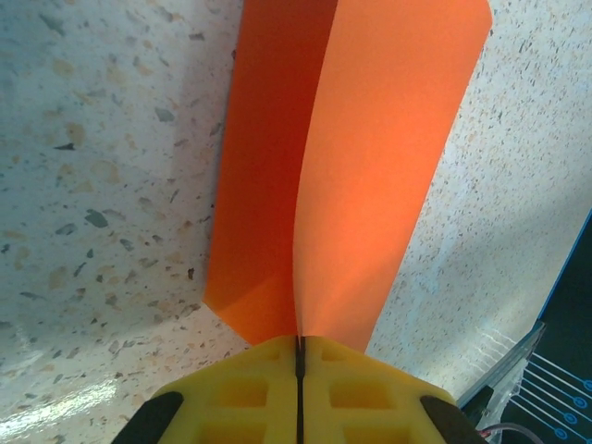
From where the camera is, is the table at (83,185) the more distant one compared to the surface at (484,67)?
no
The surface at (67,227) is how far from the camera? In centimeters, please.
Looks like 7.3 centimeters.
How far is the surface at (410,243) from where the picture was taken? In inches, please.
It's about 6.8 inches away.
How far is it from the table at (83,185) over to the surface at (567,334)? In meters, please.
My estimate is 0.728 meters.
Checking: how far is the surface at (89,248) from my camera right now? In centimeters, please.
That's 7.8 centimeters.
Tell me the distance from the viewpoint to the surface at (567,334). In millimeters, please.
Roughly 581 millimeters from the viewpoint.
